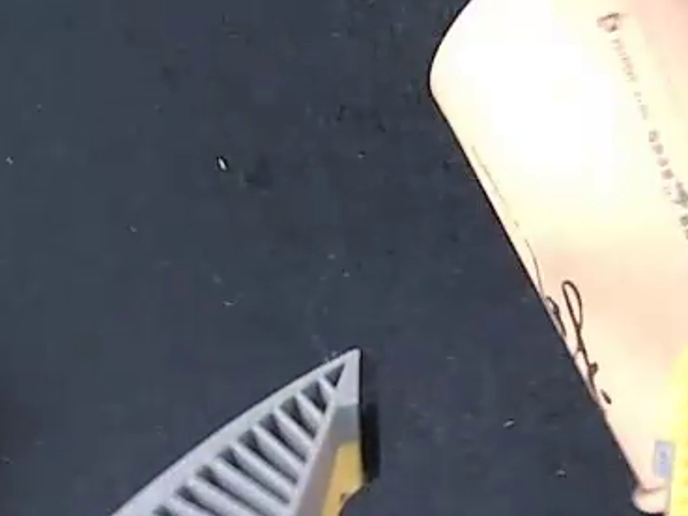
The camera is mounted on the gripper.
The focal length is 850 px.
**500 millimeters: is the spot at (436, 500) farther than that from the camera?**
Nope

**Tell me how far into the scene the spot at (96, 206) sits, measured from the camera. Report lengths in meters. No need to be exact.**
0.24 meters

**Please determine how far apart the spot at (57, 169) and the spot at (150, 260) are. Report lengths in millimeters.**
40 millimeters

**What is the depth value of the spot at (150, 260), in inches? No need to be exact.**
9 inches

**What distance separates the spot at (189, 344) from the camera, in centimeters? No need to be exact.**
23 centimeters

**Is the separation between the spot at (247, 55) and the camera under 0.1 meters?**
Nope

